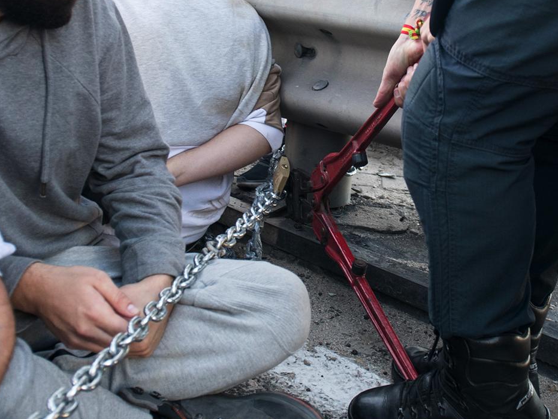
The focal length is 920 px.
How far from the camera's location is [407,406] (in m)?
2.24

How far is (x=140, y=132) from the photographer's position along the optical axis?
243 cm

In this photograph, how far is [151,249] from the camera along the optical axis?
87.1 inches

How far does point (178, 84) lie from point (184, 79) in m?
0.03

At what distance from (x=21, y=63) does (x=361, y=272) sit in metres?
1.16

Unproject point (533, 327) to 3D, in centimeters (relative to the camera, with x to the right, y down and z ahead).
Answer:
(63, 29, 236)

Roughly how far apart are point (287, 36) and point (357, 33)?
42 centimetres

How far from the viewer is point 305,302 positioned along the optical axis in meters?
2.24

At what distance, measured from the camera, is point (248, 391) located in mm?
2464

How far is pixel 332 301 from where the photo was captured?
3082 mm

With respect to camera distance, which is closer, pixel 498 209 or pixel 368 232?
pixel 498 209

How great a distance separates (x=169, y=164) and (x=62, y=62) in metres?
0.88

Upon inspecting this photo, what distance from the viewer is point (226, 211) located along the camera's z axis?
144 inches

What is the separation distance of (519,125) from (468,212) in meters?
0.21

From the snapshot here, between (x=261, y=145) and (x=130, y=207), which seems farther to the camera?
(x=261, y=145)

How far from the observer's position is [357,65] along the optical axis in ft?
10.6

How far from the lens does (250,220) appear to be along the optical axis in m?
2.42

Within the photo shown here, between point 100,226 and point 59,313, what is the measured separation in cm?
54

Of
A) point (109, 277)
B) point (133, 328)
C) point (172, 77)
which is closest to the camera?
point (133, 328)

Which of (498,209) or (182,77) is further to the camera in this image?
(182,77)

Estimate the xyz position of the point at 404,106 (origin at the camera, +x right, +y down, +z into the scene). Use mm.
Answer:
(286, -237, 2121)

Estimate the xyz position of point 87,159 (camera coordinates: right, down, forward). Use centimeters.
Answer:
(-49, -13, 231)

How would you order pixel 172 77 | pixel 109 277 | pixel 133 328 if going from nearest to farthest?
pixel 133 328, pixel 109 277, pixel 172 77
